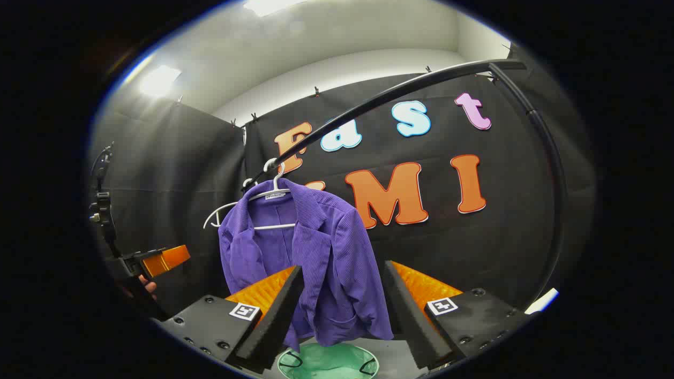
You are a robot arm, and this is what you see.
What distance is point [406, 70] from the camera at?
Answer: From the viewpoint of this photo, point [406, 70] is 120.7 cm away.
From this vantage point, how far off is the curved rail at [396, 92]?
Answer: Measured from the camera, the curved rail at [396, 92] is 18.3 cm away.
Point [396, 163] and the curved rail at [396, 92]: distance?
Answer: The real-world distance between point [396, 163] and the curved rail at [396, 92] is approximately 64.7 cm.
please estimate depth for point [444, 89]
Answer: Looking through the camera, point [444, 89] is about 72.4 cm away.
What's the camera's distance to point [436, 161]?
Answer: Measured from the camera, point [436, 161] is 72.4 cm away.
